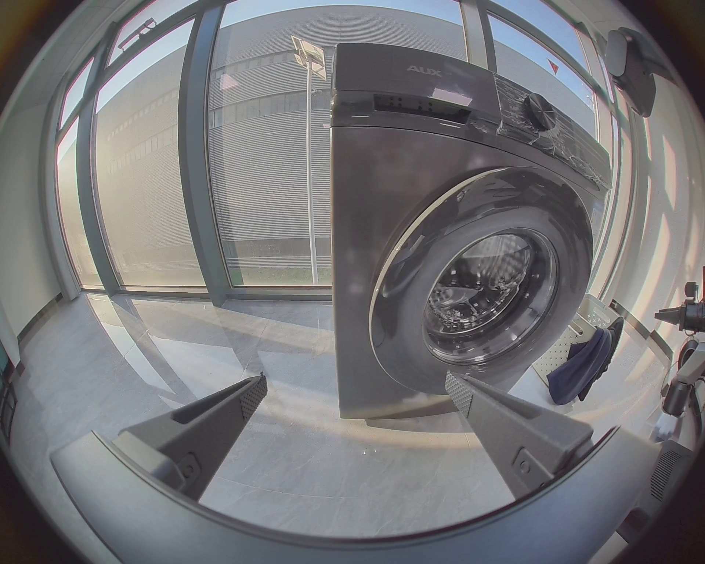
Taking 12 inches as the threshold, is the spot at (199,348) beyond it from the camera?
yes
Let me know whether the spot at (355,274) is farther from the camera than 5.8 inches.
yes
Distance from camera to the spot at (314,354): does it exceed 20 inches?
yes
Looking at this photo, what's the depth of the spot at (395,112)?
About 6.8 inches from the camera.
